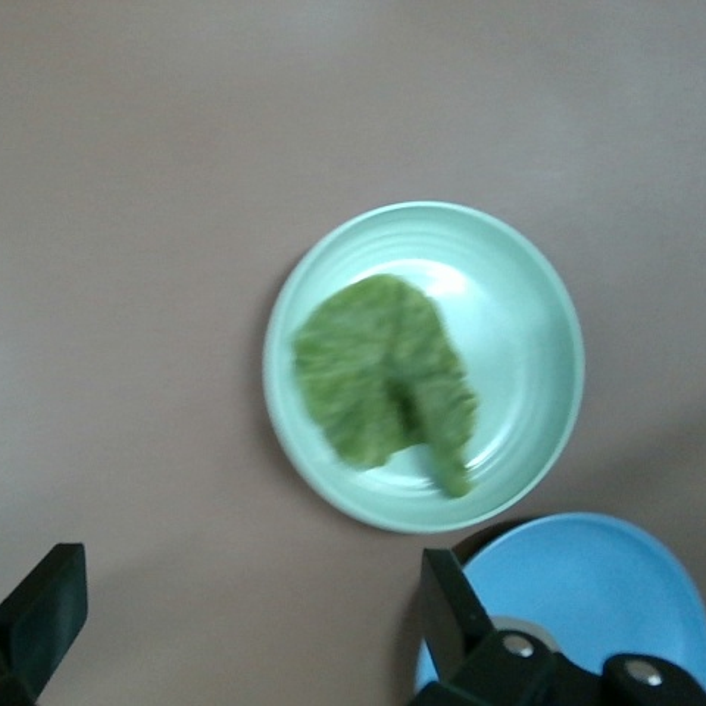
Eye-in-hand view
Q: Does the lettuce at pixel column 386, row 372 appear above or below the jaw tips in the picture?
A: The lettuce at pixel column 386, row 372 appears above the jaw tips in the picture.
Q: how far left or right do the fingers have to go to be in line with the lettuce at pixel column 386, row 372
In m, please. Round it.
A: 0.07 m to the right, approximately.
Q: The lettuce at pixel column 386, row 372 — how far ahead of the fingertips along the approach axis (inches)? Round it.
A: Approximately 7 in.
